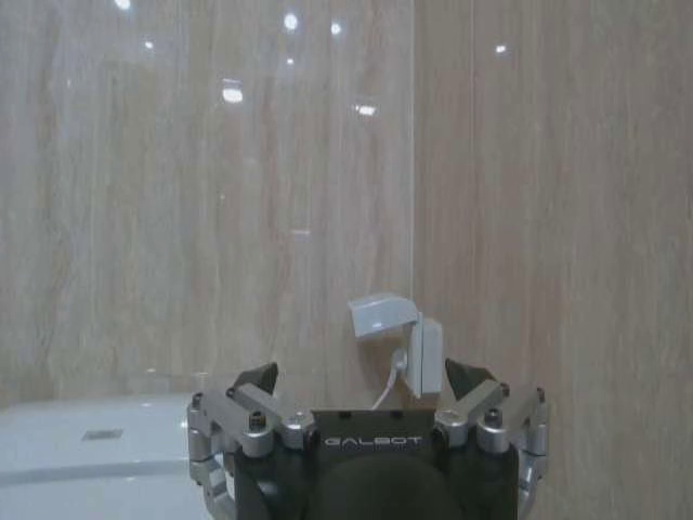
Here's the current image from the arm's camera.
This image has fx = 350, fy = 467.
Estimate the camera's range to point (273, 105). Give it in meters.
0.696
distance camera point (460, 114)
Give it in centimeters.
57.4
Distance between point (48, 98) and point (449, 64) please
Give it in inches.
28.7
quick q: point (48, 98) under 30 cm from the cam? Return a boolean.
false
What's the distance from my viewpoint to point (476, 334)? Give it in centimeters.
50.2
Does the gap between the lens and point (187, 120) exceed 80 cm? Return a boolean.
false
